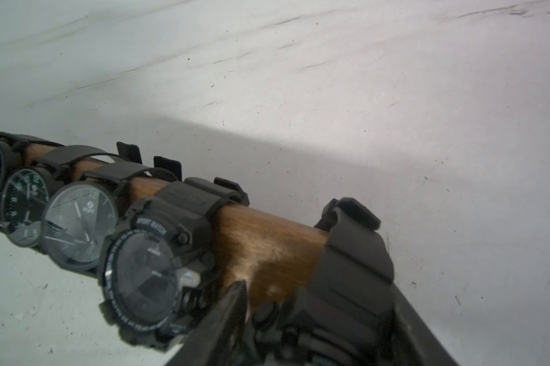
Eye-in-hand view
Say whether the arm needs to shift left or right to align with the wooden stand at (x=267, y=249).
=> left
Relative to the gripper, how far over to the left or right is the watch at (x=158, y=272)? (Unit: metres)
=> left: 0.063 metres
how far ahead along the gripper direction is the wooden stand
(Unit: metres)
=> 0.013 metres
